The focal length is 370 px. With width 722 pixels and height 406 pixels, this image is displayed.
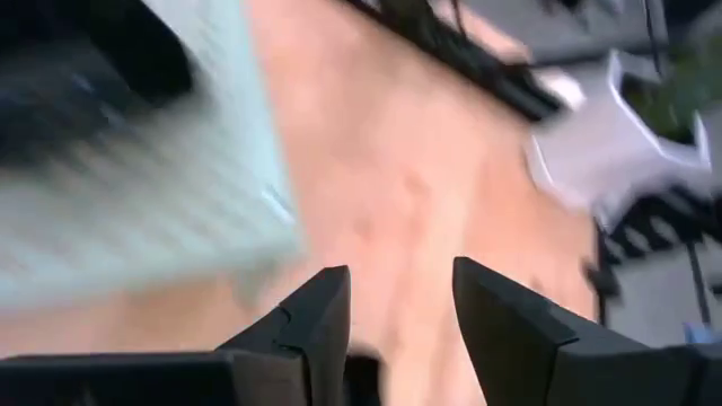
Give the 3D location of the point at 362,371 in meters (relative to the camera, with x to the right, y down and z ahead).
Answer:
(-0.001, 0.131, 0.290)

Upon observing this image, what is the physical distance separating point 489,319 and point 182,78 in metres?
0.18

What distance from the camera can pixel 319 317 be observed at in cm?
7.0

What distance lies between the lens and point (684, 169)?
397 millimetres

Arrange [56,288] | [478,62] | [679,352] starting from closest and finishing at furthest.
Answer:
1. [679,352]
2. [56,288]
3. [478,62]

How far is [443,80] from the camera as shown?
51.7cm

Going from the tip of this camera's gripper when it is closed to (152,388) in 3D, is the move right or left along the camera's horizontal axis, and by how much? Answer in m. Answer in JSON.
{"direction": "left", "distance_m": 0.031}

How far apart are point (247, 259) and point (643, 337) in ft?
1.65

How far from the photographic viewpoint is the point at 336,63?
0.45 m

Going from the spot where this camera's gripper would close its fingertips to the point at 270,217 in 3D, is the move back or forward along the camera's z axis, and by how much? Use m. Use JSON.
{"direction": "forward", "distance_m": 0.060}

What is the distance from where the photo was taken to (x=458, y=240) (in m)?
0.39

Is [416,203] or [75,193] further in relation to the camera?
[416,203]

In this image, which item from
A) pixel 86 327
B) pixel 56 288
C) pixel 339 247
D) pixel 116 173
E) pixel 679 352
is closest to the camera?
pixel 679 352

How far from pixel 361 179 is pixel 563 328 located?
12.66 inches

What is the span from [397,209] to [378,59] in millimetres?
223

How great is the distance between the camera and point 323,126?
390 mm

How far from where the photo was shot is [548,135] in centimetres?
47.4

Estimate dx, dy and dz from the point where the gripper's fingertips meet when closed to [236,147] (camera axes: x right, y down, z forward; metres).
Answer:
(-0.072, -0.048, 0.068)

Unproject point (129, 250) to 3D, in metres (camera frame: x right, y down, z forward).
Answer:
(-0.091, 0.017, 0.140)

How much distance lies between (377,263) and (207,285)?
0.15m

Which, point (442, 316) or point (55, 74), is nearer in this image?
point (55, 74)

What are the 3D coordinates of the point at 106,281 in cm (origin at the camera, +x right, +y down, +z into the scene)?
(-9.5, 2.7, 13.3)

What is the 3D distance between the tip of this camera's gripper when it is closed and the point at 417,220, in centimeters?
27.8

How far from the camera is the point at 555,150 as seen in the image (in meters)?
0.46

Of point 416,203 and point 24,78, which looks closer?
point 24,78

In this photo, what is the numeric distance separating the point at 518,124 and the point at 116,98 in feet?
1.69

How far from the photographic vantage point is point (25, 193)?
0.14 metres
